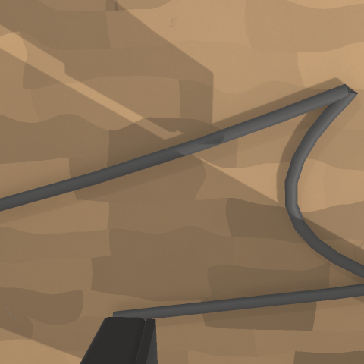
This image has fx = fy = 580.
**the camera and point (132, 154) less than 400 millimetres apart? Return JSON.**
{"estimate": true}

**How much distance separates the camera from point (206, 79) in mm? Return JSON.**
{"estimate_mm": 168}

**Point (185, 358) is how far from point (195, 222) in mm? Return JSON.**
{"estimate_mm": 56}

